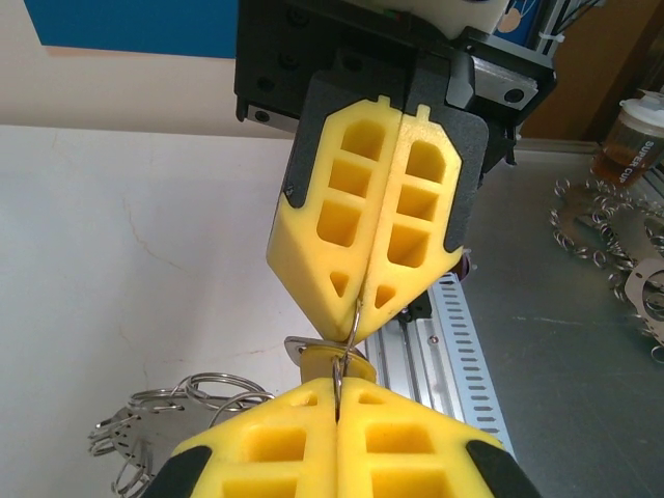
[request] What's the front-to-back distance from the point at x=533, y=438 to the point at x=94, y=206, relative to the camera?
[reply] Estimated 7 inches.
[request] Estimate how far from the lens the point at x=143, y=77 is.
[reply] 27 inches, roughly.
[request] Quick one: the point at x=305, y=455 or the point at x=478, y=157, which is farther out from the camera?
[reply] I think the point at x=478, y=157.
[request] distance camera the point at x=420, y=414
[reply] The point at x=420, y=414 sits about 3 inches away.
